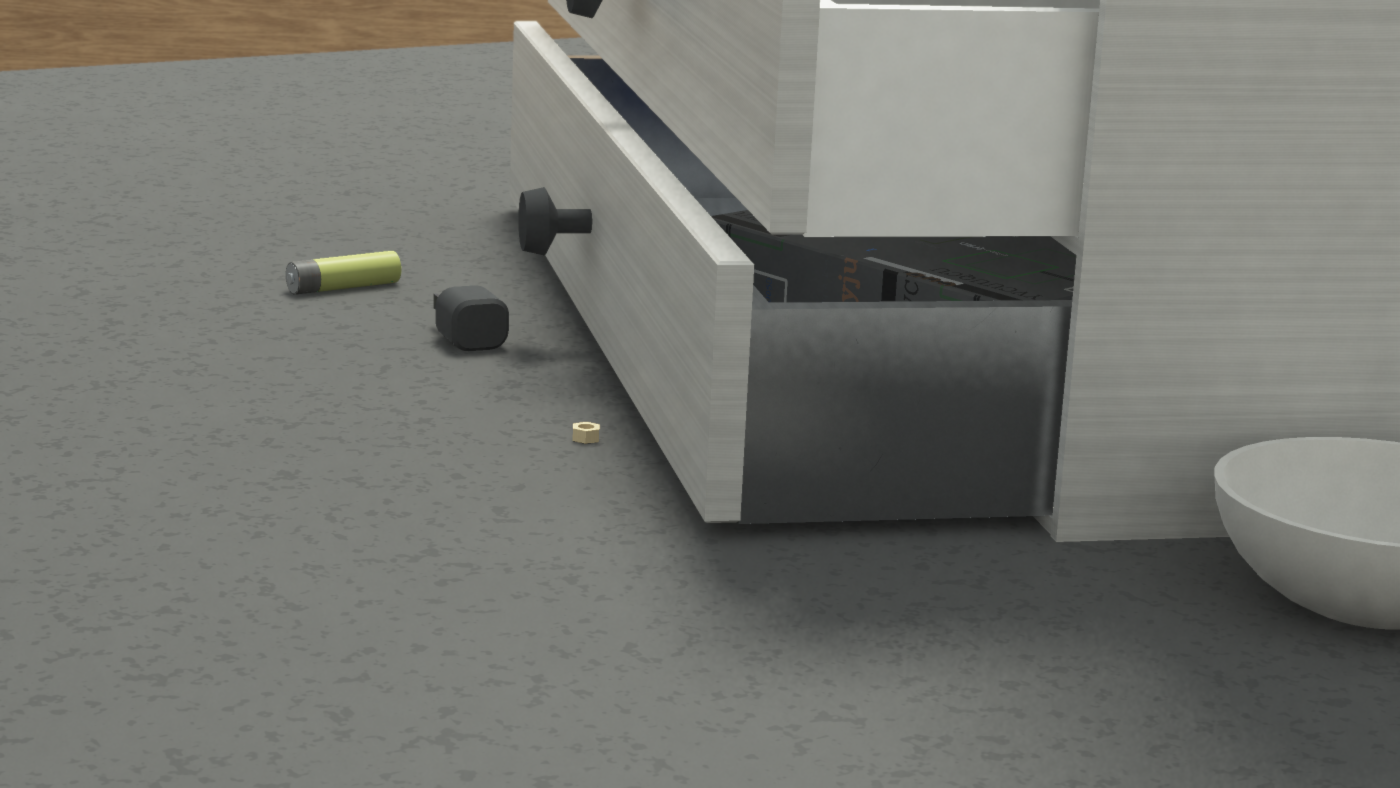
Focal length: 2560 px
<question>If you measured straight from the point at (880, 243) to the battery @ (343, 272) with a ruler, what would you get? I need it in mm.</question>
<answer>287 mm</answer>
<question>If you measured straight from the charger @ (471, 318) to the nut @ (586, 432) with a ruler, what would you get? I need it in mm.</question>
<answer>124 mm</answer>
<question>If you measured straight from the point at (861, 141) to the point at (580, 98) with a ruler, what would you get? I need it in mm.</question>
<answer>281 mm</answer>
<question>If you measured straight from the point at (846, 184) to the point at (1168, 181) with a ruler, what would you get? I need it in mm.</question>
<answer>105 mm</answer>
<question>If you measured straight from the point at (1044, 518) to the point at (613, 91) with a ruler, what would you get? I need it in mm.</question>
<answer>470 mm</answer>
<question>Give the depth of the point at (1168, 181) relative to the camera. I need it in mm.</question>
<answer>830 mm</answer>
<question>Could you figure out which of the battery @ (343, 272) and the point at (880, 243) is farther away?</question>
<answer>the battery @ (343, 272)</answer>
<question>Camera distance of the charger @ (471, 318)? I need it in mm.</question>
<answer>1039 mm</answer>
